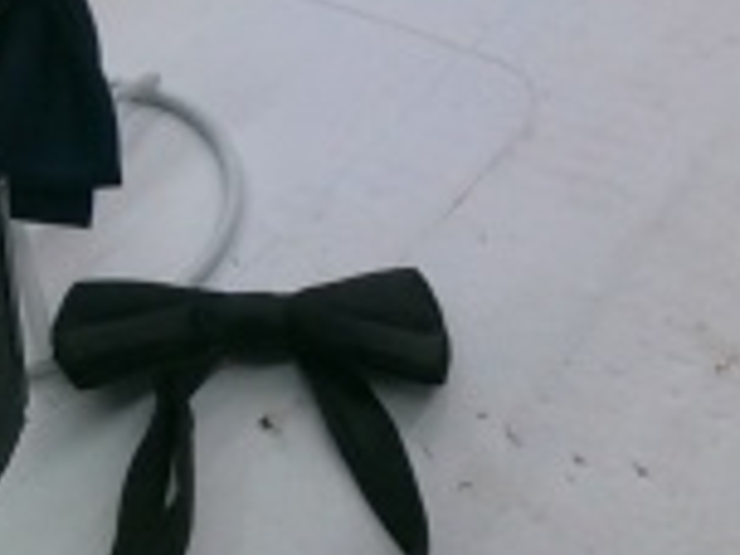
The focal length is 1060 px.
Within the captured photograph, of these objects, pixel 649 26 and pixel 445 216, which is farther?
pixel 649 26

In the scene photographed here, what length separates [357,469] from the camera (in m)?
0.248

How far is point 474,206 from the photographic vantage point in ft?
1.038

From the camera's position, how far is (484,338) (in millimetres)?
281

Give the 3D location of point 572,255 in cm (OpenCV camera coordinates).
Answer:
(5.7, -0.7, 30.1)

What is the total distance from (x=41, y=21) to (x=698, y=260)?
0.188 meters

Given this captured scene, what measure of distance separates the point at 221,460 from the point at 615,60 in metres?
0.203

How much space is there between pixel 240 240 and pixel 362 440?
0.084m

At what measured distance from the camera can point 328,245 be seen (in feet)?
1.008

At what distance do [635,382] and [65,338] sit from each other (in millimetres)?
141

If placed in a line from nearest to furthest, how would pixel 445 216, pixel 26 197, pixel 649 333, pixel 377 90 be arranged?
pixel 26 197, pixel 649 333, pixel 445 216, pixel 377 90

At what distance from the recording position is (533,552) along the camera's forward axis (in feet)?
0.781

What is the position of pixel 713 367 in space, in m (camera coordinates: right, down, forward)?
(0.086, 0.022, 0.272)

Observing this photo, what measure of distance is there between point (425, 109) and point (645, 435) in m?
0.139

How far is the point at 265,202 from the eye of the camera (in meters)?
0.321

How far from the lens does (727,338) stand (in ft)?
0.914

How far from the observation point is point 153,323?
259 mm

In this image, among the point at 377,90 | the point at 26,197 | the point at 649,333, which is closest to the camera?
the point at 26,197

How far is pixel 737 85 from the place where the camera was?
0.355 m

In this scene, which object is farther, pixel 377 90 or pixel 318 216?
pixel 377 90

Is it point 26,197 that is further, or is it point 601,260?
point 601,260

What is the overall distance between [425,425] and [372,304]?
3.5 centimetres

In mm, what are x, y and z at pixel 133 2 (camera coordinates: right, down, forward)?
(-93, -108, 405)
